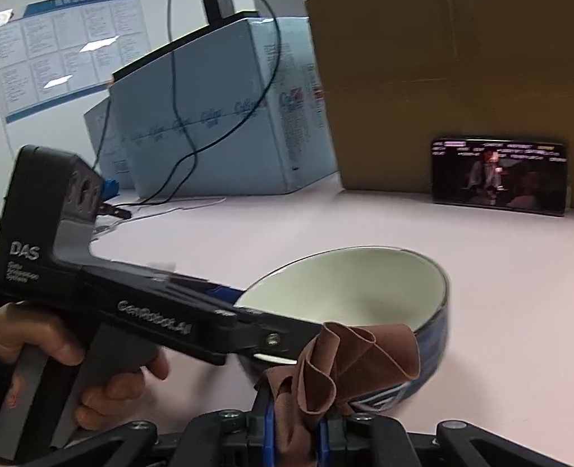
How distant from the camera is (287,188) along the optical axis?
0.666 m

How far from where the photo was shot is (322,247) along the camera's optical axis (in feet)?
1.429

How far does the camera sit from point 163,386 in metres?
0.259

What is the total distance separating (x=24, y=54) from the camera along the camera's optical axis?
232.4 cm

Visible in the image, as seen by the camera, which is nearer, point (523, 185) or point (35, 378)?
point (35, 378)

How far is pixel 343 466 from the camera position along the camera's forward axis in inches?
3.35

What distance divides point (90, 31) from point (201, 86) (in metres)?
2.703

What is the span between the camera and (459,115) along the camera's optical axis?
45.9cm

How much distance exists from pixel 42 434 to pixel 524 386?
27.0 centimetres

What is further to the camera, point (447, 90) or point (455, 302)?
point (447, 90)

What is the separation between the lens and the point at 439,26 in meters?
0.430

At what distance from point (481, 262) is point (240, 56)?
0.476m

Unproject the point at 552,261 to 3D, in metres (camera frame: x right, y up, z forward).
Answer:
(0.226, -0.017, 0.306)

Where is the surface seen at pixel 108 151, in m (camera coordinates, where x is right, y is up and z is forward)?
(-0.533, 0.260, 1.170)

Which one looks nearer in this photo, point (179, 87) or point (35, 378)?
point (35, 378)

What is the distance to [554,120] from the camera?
38.1cm

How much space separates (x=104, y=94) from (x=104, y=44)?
1.341 ft
